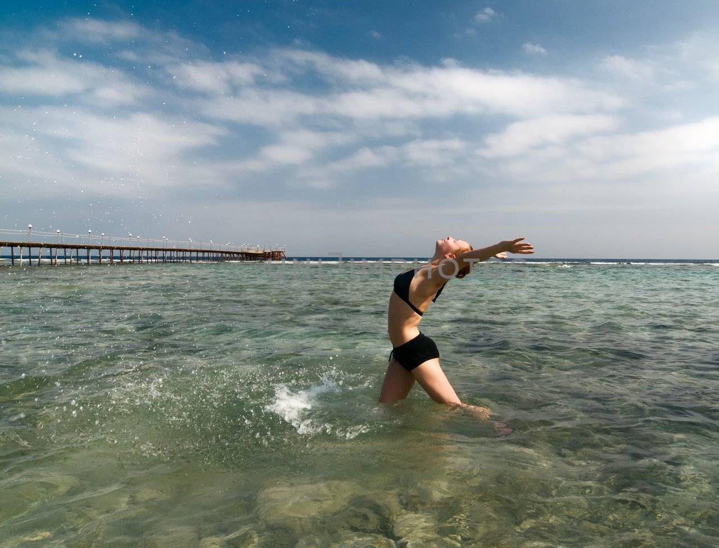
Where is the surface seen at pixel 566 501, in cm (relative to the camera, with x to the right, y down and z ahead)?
(151, 165, 322)

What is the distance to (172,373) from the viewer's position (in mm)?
7252

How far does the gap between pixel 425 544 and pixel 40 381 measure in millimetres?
6223

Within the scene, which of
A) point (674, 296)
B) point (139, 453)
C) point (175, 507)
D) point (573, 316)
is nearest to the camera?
point (175, 507)

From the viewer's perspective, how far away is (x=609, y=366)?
7263 millimetres

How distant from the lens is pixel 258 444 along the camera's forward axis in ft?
14.8

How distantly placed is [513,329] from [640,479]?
755 cm

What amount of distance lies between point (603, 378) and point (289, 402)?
459cm

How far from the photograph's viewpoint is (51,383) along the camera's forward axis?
6.62 m

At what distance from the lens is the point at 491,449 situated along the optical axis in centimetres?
419

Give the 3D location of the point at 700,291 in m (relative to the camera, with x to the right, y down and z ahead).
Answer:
(17.33, 0.93, 21.84)

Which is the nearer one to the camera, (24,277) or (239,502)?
(239,502)

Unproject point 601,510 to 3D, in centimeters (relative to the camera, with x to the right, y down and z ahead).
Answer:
(169, 165, 307)

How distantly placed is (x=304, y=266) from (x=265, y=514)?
2872 inches

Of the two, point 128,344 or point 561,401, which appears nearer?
point 561,401

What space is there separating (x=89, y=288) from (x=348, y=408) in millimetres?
21589

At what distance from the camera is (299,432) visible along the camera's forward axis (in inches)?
190

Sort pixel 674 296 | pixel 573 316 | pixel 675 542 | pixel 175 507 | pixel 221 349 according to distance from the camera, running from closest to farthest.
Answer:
1. pixel 675 542
2. pixel 175 507
3. pixel 221 349
4. pixel 573 316
5. pixel 674 296

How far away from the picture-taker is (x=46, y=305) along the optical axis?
1562cm

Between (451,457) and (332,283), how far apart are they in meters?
25.9

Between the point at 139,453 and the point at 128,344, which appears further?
the point at 128,344

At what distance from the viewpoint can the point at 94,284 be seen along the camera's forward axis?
2566 centimetres

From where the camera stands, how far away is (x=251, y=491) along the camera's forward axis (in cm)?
351
